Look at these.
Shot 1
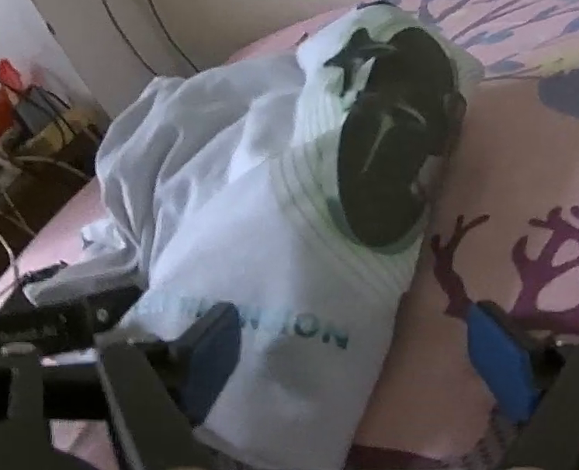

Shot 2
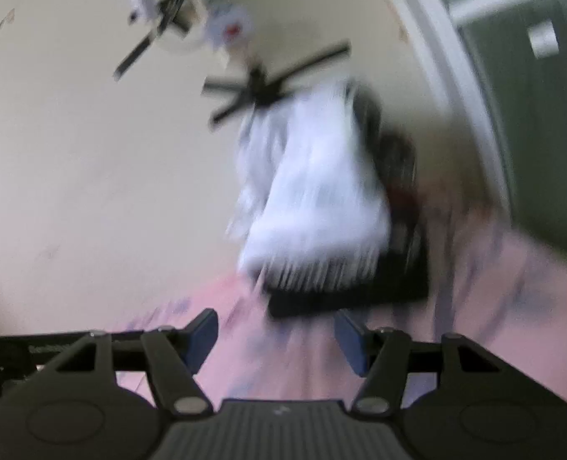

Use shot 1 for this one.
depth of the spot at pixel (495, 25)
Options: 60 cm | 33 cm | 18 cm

33 cm

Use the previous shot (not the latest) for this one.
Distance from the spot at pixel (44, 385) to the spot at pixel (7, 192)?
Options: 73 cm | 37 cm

73 cm

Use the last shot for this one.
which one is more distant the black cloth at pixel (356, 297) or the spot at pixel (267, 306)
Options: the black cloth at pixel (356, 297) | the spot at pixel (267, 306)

the spot at pixel (267, 306)

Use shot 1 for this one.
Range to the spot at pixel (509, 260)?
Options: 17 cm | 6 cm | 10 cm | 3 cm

17 cm

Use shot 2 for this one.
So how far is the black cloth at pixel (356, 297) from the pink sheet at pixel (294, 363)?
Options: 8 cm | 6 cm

8 cm

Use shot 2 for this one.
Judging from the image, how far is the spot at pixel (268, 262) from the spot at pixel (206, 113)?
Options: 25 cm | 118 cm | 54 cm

25 cm

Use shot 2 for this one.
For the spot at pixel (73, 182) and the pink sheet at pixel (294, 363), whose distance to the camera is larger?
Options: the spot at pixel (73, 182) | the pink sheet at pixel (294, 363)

the spot at pixel (73, 182)

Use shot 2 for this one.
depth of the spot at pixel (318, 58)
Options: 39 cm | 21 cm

39 cm

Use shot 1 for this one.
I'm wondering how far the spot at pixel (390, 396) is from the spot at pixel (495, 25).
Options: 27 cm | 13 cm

27 cm

